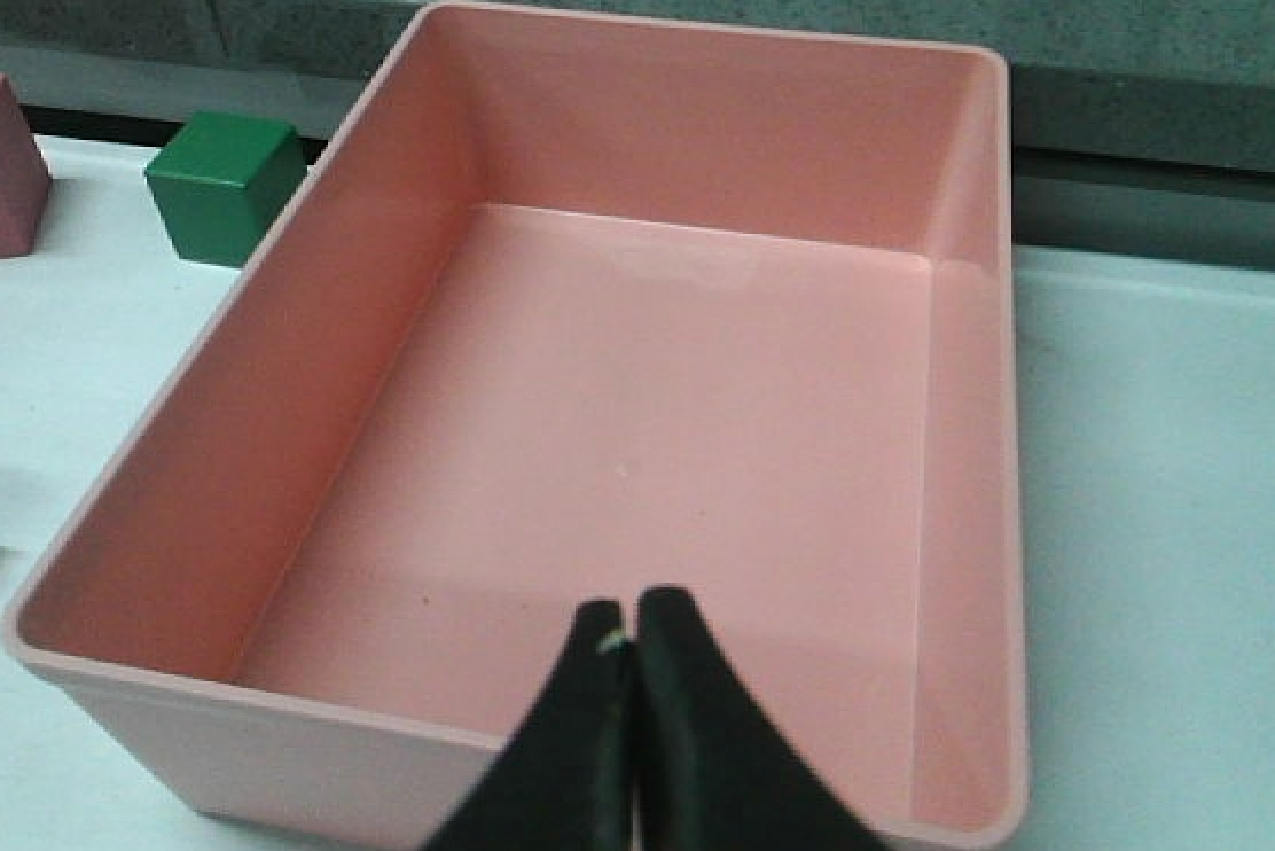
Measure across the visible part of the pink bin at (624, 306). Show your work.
Actual size ≈ 24.0 cm
Edge pixels: (149, 411), (1015, 455)
Apparent size = √((1015 - 149)² + (455 - 411)²) = 867 px
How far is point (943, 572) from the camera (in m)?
0.357
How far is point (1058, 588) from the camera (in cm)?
39.8
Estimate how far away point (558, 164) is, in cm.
51.9
